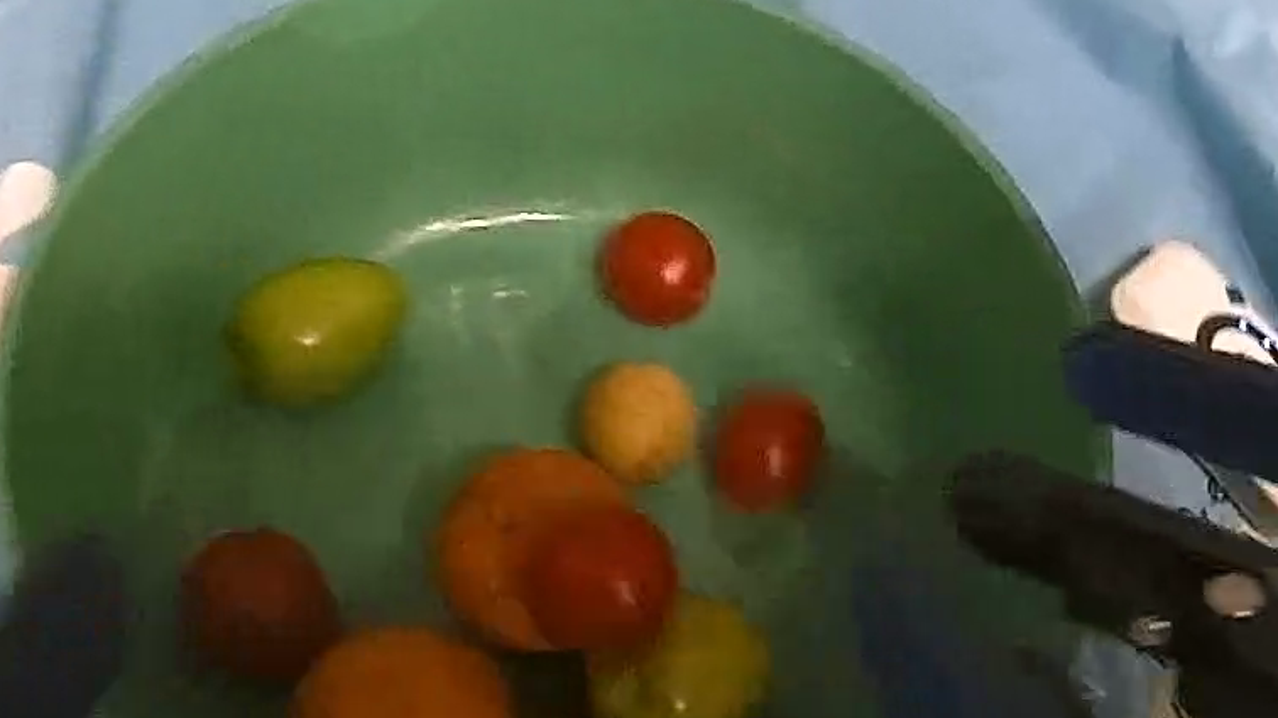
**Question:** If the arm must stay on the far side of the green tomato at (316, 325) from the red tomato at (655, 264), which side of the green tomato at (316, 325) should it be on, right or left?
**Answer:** left

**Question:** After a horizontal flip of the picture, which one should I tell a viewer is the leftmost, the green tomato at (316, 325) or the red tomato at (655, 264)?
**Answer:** the red tomato

